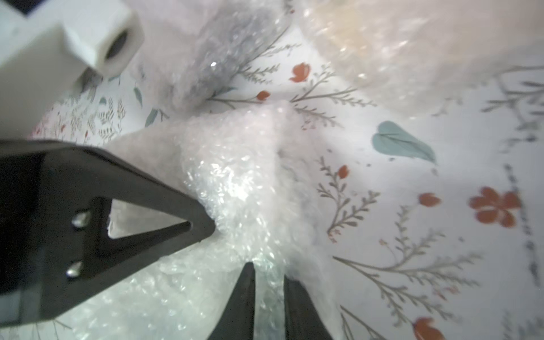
Prompt: distance from fingertips to the bubble wrap sheet at <206, 37>? Roughly is fine.
Response: about 16 centimetres

